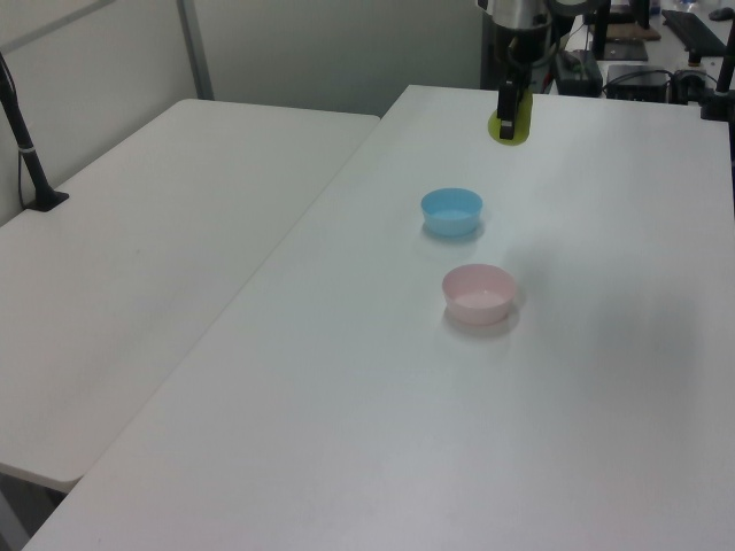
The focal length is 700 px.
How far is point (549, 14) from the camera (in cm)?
99.9
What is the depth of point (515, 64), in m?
1.038
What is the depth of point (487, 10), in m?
1.045
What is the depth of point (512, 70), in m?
1.045
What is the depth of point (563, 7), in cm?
87.7
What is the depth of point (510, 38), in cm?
101.8
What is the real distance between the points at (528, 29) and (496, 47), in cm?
5.6
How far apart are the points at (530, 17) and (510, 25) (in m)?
0.029
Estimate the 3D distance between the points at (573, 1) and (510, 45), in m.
0.167
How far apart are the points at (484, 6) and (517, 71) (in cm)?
11.3
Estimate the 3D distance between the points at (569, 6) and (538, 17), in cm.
12.2
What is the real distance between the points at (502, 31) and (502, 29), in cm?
0.9
